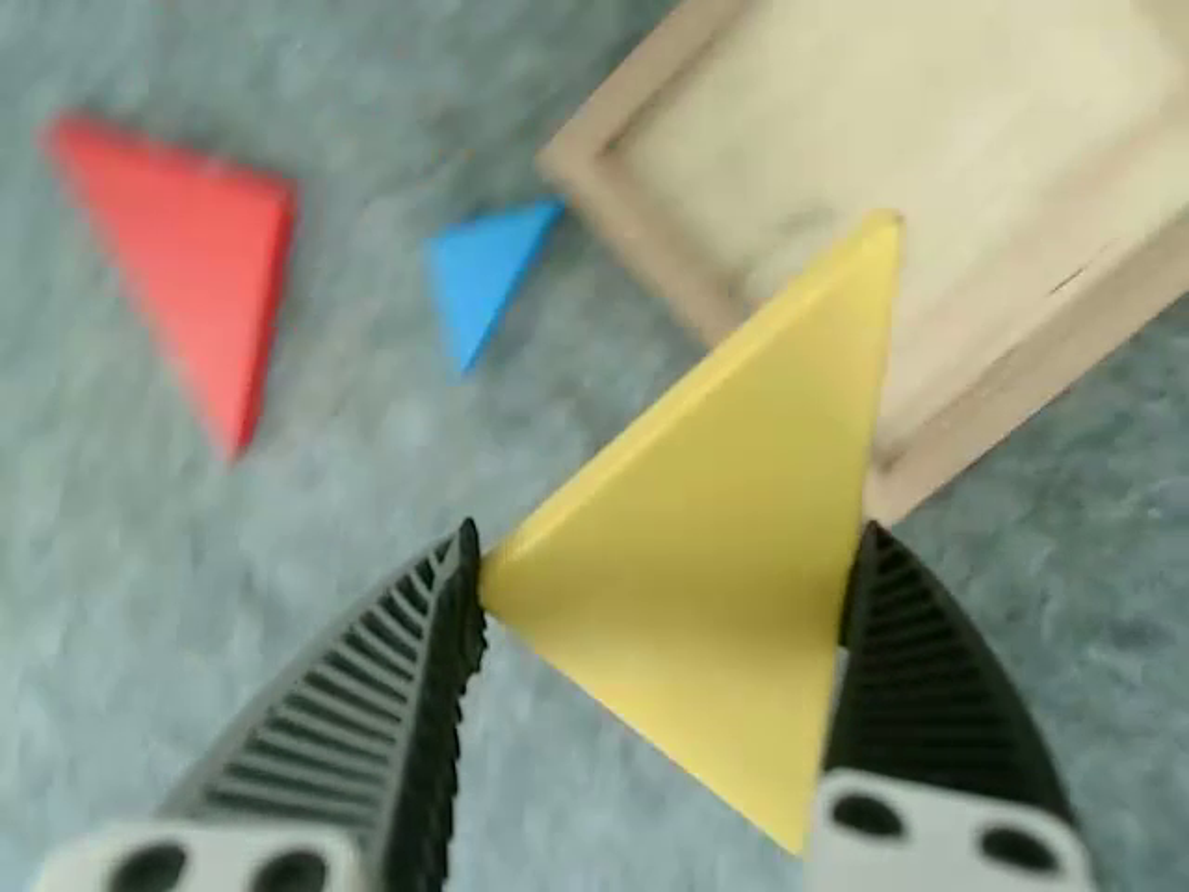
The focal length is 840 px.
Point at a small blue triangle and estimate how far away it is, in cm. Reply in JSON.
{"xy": [480, 259], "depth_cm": 18.8}
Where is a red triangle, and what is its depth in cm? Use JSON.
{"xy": [195, 227], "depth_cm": 19.9}
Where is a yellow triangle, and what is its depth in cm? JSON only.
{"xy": [675, 577], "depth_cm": 10.8}
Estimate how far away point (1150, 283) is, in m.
0.168
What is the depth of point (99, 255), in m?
0.206
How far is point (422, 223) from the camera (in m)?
0.190
